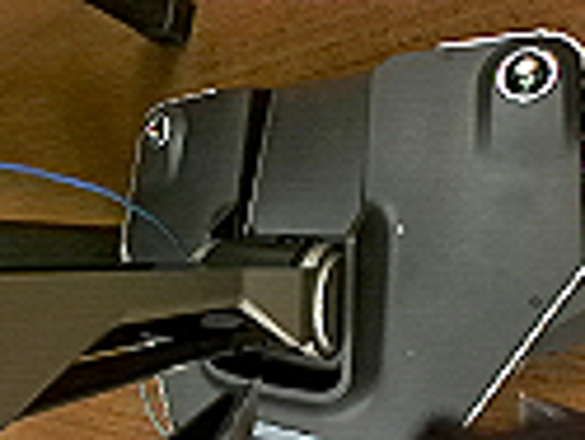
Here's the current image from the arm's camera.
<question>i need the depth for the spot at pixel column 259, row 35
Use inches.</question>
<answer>32.5 inches</answer>
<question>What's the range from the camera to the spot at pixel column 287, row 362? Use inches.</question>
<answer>20.6 inches</answer>
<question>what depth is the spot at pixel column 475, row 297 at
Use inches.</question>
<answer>16.2 inches</answer>
